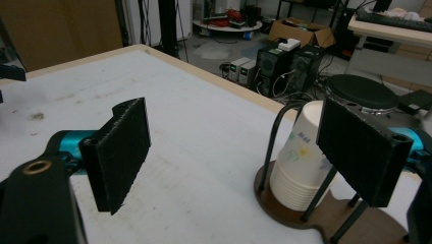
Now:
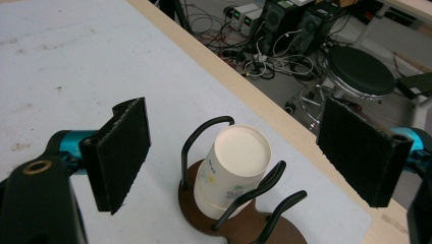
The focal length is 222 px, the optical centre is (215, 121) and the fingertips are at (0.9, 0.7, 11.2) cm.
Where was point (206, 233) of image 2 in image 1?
[296, 226]
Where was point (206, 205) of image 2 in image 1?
[292, 194]
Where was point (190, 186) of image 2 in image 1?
[265, 186]
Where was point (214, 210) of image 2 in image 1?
[304, 195]
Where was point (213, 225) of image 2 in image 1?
[302, 216]
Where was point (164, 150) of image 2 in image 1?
[228, 162]
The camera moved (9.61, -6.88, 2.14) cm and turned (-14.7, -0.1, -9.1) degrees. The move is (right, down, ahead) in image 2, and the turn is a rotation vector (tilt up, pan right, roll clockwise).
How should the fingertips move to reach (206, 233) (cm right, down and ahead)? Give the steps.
In image 1: (296, 226)
Lens distortion: small
Without the rotation = (296, 226) rotated by (14.7, 0.1, 9.1) degrees = (278, 173)
Parallax in x = 278 - 206 = 72 px
Pixels from centre = 278 - 215 = 63 px
Depth = (focal length · move right - pixels from centre · move ahead) / parallax = (222 · 9.61 - 63 · 2.14) / 72 = (2133.42 - 134.82) / 72 = 1998.6 / 72 = 27.8 cm
Right of the camera = (x - centre x) · depth / focal length = (206 - 215) · 27.8 / 222 = -1.1 cm
Down from the camera = (y - centre y) · depth / focal length = (233 - 121) · 27.8 / 222 = 14.0 cm
From the fingertips = (right, down, depth) - fingertips = (-1.1, 14.0, 27.8) - (0.9, 0.7, 11.2) = (-2.0, 13.3, 16.6) cm
Would the fingertips close on that exact spot? no
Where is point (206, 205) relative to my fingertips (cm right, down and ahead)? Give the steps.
In image 1: (292, 194)
Lens distortion: small
Without the rotation = (292, 194) rotated by (14.7, 0.1, 9.1) degrees = (281, 145)
Parallax in x = 281 - 206 = 75 px
Pixels from centre = 281 - 215 = 66 px
Depth = (focal length · move right - pixels from centre · move ahead) / parallax = (222 · 9.61 - 66 · 2.14) / 75 = (2133.42 - 141.24) / 75 = 1992.18 / 75 = 26.6 cm
Right of the camera = (x - centre x) · depth / focal length = (206 - 215) · 26.6 / 222 = -1.1 cm
Down from the camera = (y - centre y) · depth / focal length = (205 - 121) · 26.6 / 222 = 10.1 cm
From the fingertips = (right, down, depth) - fingertips = (-1.1, 10.1, 26.6) - (0.9, 0.7, 11.2) = (-2.0, 9.4, 15.4) cm
Would the fingertips close on that exact spot? no
